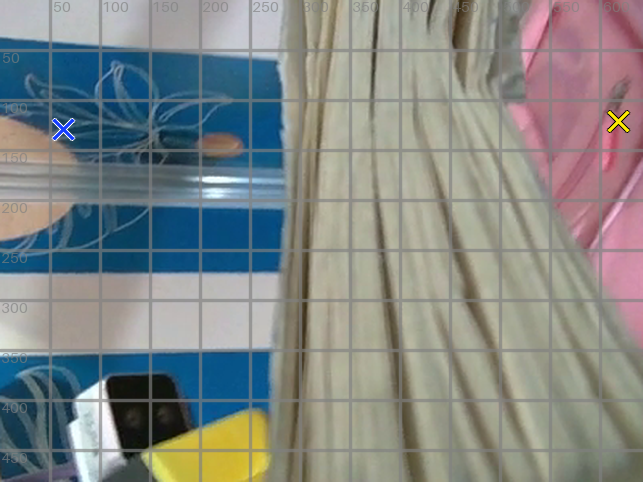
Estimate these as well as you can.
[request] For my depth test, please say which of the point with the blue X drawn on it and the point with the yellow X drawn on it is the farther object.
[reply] point with the blue X drawn on it
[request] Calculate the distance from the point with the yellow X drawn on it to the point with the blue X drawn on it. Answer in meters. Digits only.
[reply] 0.676
